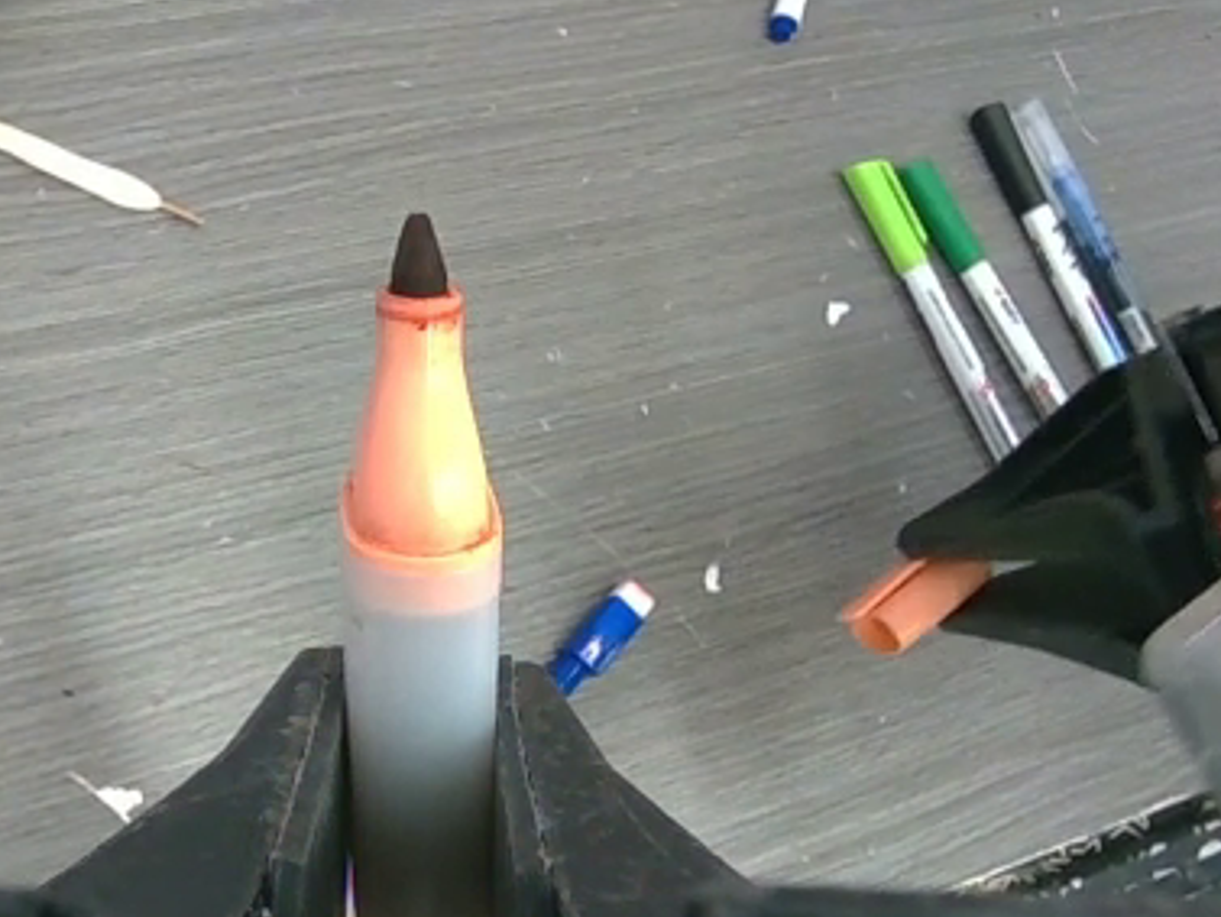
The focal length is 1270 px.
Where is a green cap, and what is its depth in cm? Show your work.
Pixel: (927, 192)
Opposite edges: (912, 164), (967, 267)
Size in pixels = √((967 - 912)² + (267 - 164)²) = 117 px
Actual size ≈ 4.1 cm
Distance = focal length × actual size / size in pixels = 1270 × 4.1 / 117 = 44.5 cm
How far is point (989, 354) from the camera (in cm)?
44.2
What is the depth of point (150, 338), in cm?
36.3
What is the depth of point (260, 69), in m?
0.388
